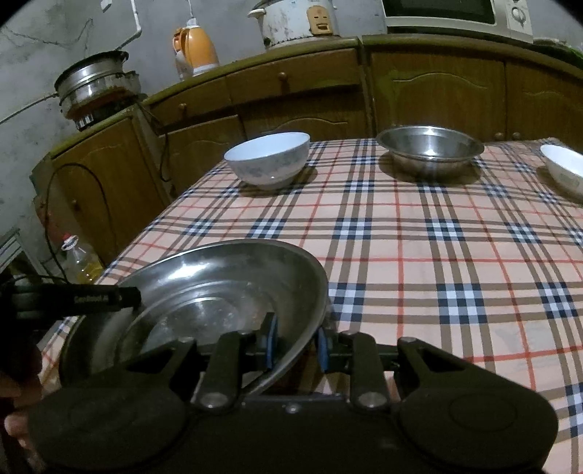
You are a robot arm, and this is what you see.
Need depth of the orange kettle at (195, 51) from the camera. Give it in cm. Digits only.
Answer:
70.8
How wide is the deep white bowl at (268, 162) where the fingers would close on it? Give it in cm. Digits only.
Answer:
10.6
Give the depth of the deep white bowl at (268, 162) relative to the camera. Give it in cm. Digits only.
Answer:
33.1
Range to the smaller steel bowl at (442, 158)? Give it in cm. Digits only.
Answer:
29.3
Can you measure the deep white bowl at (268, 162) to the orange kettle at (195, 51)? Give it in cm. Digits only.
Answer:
77.0
